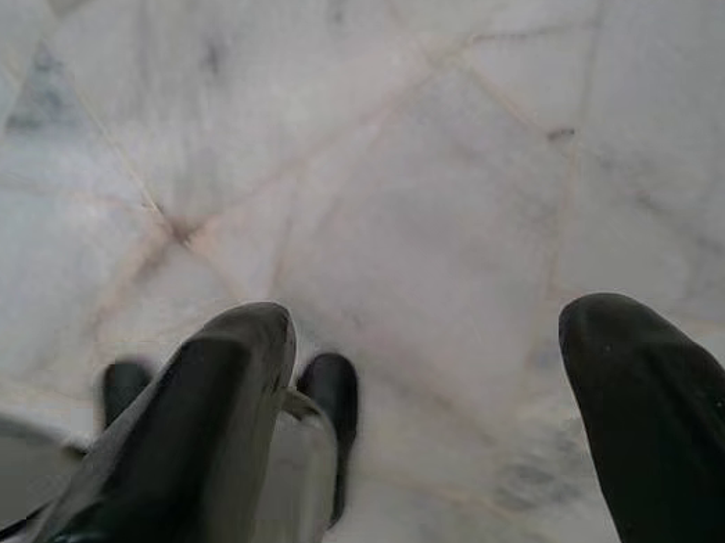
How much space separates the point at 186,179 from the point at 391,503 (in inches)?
17.61

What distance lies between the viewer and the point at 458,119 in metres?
0.648

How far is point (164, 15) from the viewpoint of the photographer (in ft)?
2.239

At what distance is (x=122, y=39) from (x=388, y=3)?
32.6 centimetres

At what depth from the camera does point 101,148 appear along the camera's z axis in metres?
0.680

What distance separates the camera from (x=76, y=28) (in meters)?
0.690

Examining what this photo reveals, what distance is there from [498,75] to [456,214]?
0.170 m

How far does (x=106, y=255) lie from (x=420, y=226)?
375 millimetres

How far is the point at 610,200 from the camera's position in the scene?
2.067ft

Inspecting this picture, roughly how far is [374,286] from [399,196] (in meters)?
0.109

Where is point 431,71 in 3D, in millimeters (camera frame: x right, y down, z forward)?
(82, -235, 653)

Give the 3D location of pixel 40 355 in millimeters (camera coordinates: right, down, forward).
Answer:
(-382, 100, 675)

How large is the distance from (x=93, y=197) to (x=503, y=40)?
522 millimetres

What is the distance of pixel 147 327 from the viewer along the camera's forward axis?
0.666m

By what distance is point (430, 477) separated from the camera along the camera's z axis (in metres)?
0.632

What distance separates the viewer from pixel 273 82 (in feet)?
2.191

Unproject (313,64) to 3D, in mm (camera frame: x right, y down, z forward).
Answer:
(-57, -246, 665)

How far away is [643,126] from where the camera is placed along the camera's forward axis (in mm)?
631
